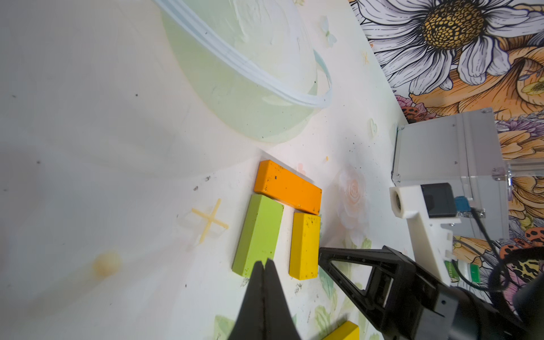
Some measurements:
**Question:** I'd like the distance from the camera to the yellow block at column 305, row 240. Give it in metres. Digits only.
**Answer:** 0.193

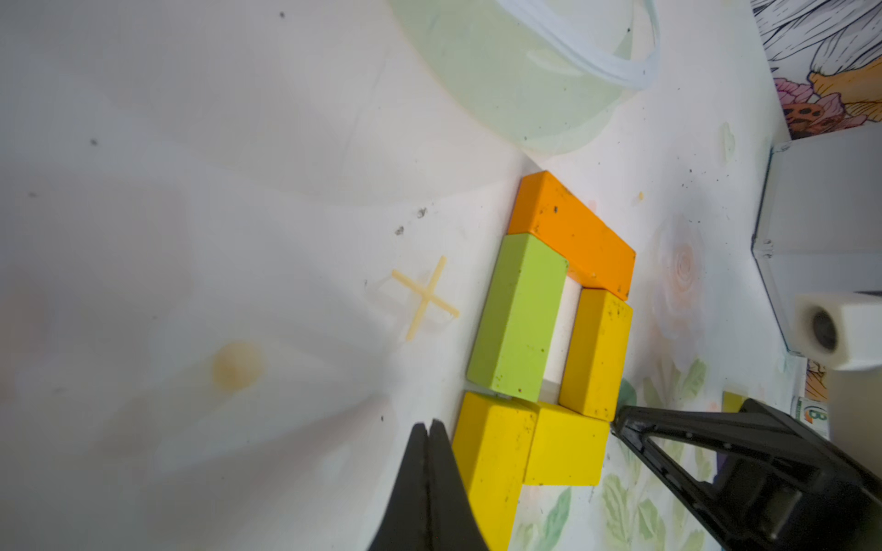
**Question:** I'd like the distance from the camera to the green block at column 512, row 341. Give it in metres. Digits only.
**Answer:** 0.121

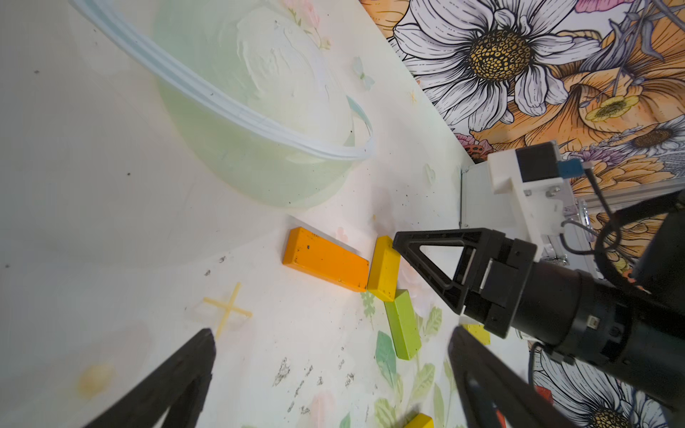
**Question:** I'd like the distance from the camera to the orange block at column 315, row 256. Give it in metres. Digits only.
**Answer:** 0.192

